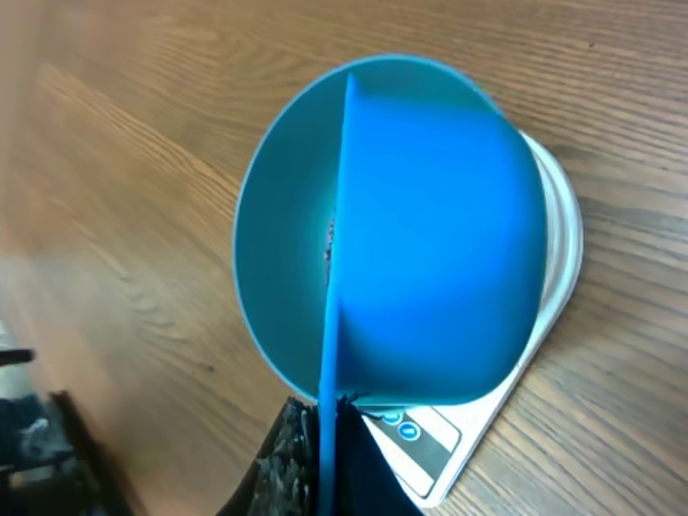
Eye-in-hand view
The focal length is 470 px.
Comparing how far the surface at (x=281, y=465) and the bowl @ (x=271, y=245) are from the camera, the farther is the bowl @ (x=271, y=245).
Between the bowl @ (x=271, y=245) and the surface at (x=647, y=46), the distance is 229 mm.
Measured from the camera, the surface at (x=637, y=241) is 238 mm away.
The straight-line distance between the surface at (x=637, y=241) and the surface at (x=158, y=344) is 433 mm.
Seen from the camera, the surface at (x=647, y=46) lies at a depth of 242 mm.
